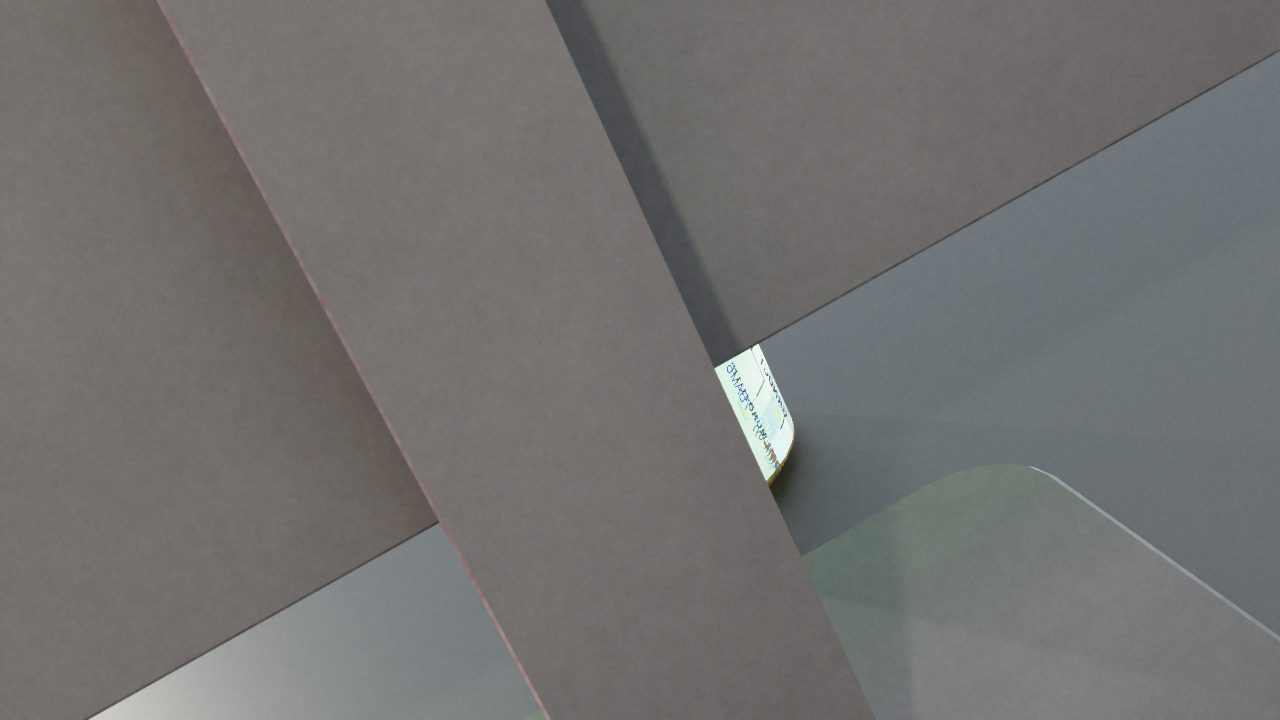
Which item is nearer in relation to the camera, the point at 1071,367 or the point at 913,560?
the point at 913,560

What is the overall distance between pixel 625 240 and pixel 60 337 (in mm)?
99

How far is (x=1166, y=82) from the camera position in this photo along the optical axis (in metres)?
0.426

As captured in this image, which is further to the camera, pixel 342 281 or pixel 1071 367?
pixel 1071 367

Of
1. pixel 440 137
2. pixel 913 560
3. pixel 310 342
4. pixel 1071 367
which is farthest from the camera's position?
pixel 1071 367

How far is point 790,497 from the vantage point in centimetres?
58.2

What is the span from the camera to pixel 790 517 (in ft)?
1.881

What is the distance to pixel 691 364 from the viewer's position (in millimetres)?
382

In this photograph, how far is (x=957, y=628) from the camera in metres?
0.483

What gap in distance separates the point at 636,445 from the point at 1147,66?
0.130 m

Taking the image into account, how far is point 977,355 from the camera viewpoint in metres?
0.607

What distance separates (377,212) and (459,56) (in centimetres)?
2.9

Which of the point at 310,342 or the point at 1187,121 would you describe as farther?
the point at 1187,121

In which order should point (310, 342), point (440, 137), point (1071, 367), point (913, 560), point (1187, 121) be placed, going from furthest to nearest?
1. point (1187, 121)
2. point (1071, 367)
3. point (913, 560)
4. point (310, 342)
5. point (440, 137)

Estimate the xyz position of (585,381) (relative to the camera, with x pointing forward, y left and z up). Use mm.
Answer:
(377, 10, -4)

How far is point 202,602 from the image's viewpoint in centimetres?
39.5

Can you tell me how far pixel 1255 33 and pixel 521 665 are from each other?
7.54 inches

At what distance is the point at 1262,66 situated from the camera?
27.32 inches

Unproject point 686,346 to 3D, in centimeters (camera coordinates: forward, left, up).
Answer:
(38.1, -0.8, 0.2)

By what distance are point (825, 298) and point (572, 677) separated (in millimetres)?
88

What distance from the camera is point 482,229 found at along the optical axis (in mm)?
362

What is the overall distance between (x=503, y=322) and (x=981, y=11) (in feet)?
0.373

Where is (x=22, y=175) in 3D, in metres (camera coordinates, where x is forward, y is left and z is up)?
(0.362, 0.104, 0.031)
